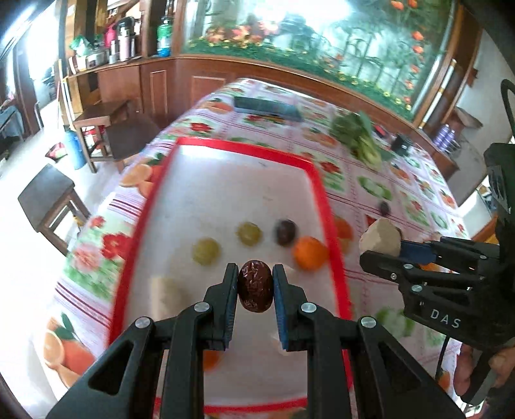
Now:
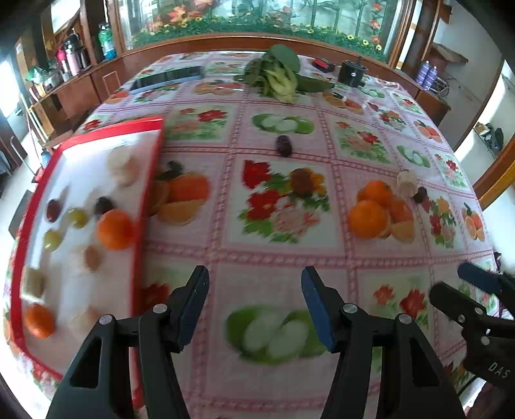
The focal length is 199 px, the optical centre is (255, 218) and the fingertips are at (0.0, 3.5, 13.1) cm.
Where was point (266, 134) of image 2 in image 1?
[370, 196]
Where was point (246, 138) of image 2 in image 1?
[361, 196]
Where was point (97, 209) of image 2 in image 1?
[278, 230]
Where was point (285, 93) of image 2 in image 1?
[375, 163]
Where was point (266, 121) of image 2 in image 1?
[368, 184]
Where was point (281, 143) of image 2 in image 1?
[385, 208]
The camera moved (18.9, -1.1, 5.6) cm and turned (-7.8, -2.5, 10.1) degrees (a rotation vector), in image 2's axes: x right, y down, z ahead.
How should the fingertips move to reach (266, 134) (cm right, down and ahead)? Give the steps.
Same point in image 1: (370, 196)
Lens distortion: too large to triangulate
Estimated depth ≈ 23.4 cm
Right of the camera ≈ 1.4 cm
Down from the camera ≈ -10.5 cm
Offset = (right, down, depth) - fingertips = (1.4, -10.5, 23.4) - (0.0, 3.5, 13.1) = (1.4, -14.0, 10.3) cm
Would the fingertips close on that exact spot? no
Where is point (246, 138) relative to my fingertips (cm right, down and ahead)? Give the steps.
Same point in image 1: (361, 196)
Lens distortion: too large to triangulate
Estimated depth ≈ 22.9 cm
Right of the camera ≈ -1.1 cm
Down from the camera ≈ -9.7 cm
Offset = (right, down, depth) - fingertips = (-1.1, -9.7, 22.9) - (0.0, 3.5, 13.1) = (-1.1, -13.2, 9.8) cm
Would the fingertips close on that exact spot? no
